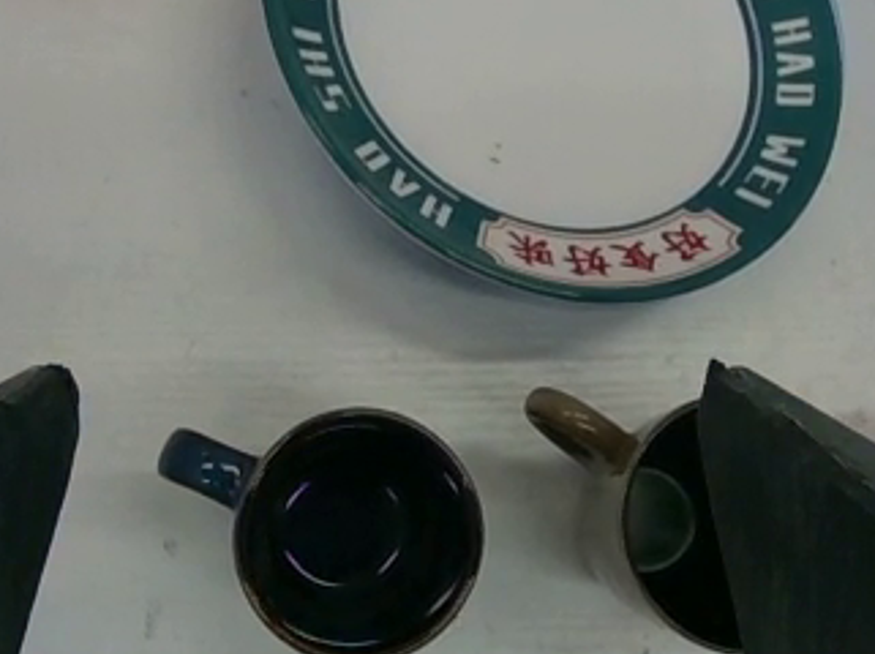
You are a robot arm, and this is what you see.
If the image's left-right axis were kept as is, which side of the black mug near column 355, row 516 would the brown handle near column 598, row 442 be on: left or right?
right
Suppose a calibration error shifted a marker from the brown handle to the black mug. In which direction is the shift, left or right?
left
